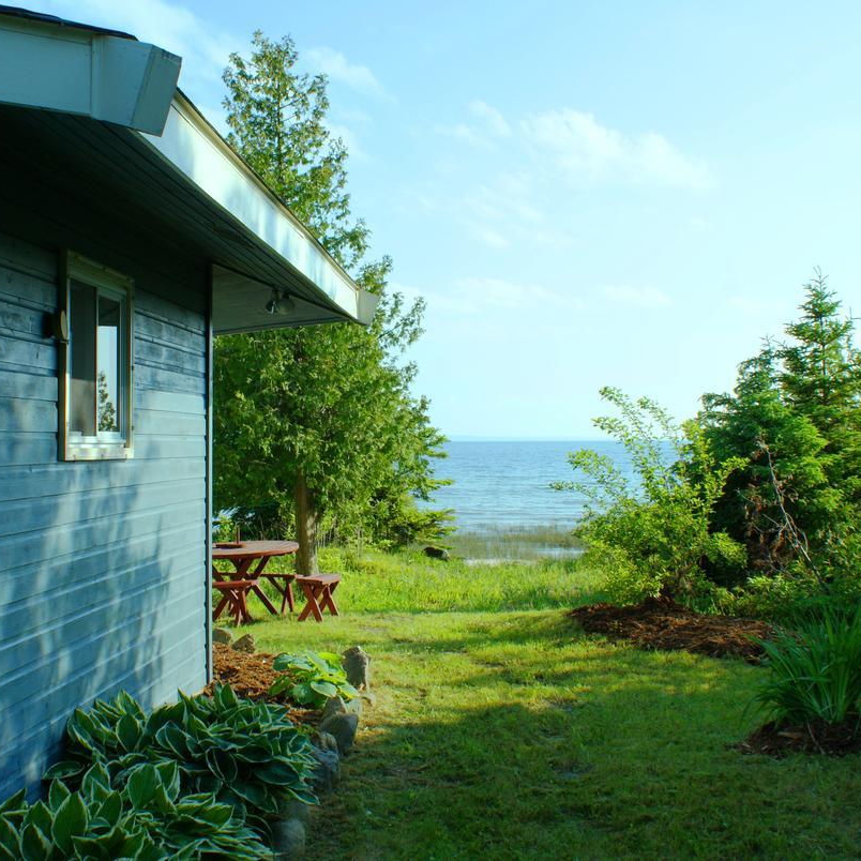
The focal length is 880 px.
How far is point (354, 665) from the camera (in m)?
6.492
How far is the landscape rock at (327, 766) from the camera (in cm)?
472.7
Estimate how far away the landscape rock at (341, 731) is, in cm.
528.5
